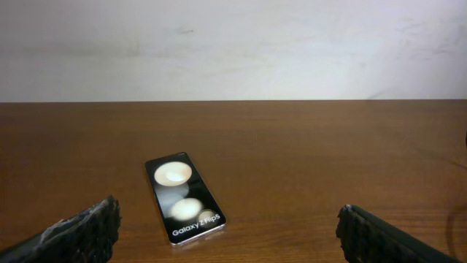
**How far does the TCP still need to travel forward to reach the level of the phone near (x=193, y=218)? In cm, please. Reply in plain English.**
The along-axis distance from the fingertips to the phone near (x=193, y=218) works out to 14.5 cm.

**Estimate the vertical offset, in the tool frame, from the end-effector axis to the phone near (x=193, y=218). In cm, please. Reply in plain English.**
The up/down move of the end effector in its own frame that lines it up with the phone near (x=193, y=218) is 15.2 cm down.

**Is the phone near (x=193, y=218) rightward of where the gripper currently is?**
No

